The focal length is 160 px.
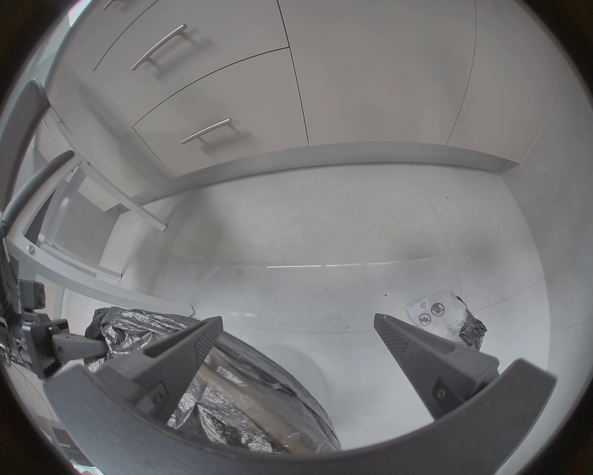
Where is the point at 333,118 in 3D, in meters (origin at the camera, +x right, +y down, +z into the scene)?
(0.080, -0.260, 0.295)

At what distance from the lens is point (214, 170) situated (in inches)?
19.64

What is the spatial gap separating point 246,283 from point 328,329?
0.201 meters

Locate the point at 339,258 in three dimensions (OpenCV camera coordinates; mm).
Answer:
(92, 46, 337)

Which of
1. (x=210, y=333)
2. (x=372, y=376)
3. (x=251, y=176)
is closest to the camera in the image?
(x=210, y=333)

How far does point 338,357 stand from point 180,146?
24.93 inches

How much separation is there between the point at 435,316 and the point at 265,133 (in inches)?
20.12

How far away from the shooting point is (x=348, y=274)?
31.7 cm

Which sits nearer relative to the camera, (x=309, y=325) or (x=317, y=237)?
(x=309, y=325)

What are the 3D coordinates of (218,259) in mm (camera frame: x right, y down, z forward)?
(-204, 57, 394)

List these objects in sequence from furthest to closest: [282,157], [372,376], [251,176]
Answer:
1. [251,176]
2. [282,157]
3. [372,376]

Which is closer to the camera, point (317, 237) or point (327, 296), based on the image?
point (327, 296)

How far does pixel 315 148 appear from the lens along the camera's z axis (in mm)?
425

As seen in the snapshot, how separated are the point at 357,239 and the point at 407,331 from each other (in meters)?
0.301

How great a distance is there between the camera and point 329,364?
24.5 centimetres

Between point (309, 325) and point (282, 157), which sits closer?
point (309, 325)

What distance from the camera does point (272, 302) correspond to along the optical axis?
1.047 ft

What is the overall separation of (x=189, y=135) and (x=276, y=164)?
26.6cm

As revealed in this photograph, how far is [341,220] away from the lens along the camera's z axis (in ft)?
1.243

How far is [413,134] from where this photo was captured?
0.962 feet

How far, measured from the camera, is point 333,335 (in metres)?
0.269

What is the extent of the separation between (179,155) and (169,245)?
0.296 metres

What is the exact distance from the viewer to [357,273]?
31.4 centimetres
